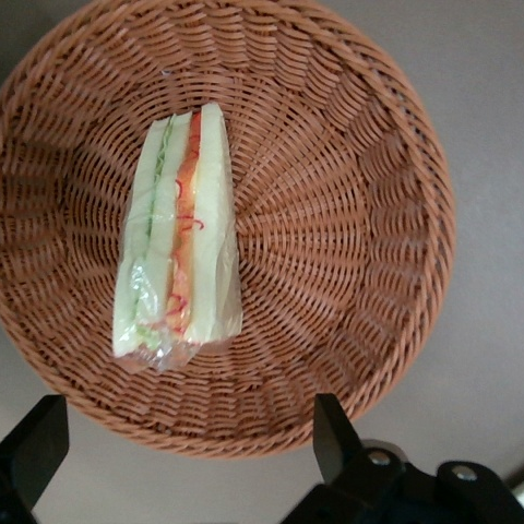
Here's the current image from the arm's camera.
Seen from the hand camera, aiming at the sandwich calls for a shift up.
To center on the basket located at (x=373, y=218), the arm must translate right.
To reach the sandwich, the hand has to go left.
Along where the gripper points, the separation between its tips and the basket is 12.5 cm.
Looking down the gripper's axis, the fingertips are behind the sandwich by 4.8 cm.
